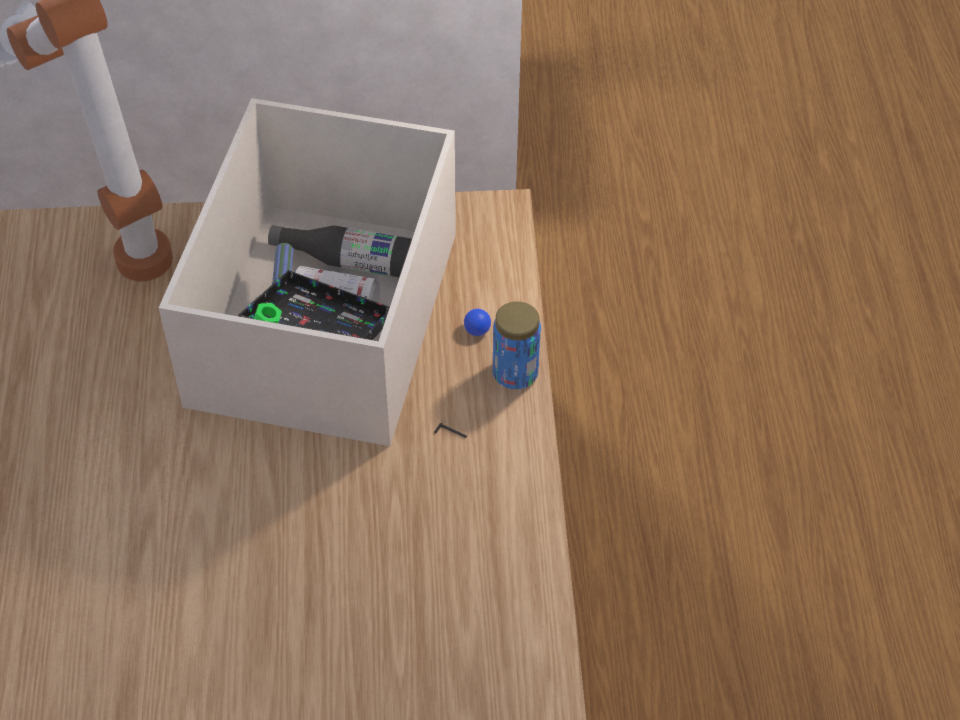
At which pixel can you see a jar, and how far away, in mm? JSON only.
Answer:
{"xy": [516, 345], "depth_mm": 2202}

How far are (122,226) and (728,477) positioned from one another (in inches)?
56.94

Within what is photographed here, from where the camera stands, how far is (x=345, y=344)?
6.777 ft

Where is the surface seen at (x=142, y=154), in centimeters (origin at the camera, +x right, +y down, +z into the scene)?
(-60.2, -36.6, 288.7)

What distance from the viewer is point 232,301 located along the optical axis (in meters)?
2.380

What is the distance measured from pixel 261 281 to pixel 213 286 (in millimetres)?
135

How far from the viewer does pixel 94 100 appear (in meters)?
2.176

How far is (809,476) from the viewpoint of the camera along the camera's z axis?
3.255 meters

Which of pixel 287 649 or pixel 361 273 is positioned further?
pixel 361 273

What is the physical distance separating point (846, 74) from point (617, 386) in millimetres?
1135

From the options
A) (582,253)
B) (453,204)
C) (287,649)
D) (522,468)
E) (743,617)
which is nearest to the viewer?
(287,649)

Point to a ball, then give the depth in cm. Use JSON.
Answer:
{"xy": [477, 322], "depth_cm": 231.7}

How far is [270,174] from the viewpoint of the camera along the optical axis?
2.437 m

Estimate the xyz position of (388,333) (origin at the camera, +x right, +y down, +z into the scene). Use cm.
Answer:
(-11.7, -3.4, 206.9)

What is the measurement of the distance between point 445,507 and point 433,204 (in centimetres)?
41.6

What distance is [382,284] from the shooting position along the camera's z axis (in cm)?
240.2

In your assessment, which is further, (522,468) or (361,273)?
(361,273)

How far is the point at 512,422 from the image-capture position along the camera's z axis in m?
2.254

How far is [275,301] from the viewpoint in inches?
89.22
